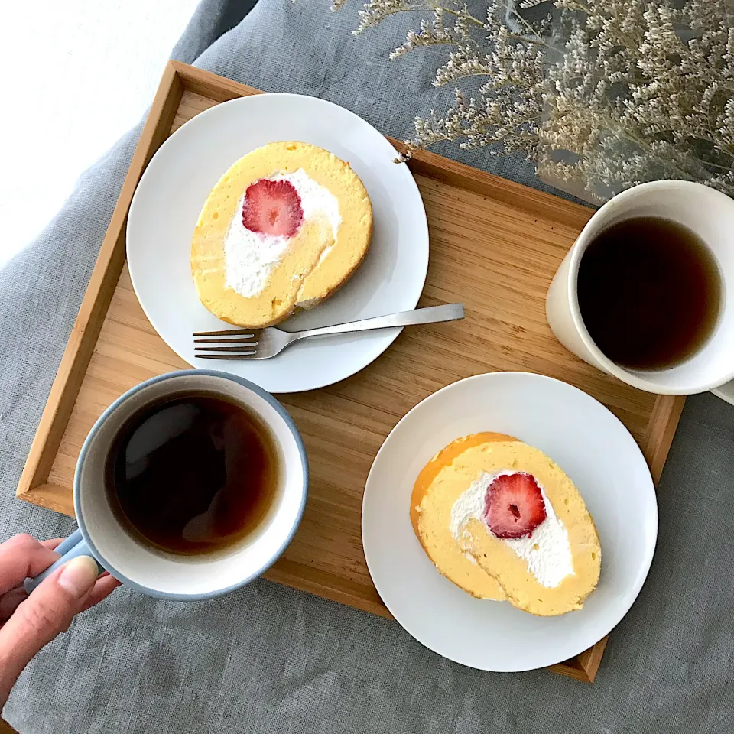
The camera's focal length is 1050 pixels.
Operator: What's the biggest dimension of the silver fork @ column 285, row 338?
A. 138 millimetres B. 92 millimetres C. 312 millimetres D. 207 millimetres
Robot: A.
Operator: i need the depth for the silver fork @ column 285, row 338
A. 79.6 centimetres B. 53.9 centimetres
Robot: B.
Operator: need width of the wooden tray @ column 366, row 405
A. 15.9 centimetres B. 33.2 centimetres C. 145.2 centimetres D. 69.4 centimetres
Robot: B.
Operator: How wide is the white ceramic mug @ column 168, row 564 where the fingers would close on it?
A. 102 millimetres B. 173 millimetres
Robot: A.
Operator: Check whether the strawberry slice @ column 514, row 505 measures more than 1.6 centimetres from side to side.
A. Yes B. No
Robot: A.
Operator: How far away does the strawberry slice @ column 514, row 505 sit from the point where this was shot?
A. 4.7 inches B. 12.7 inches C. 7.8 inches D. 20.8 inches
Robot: D.
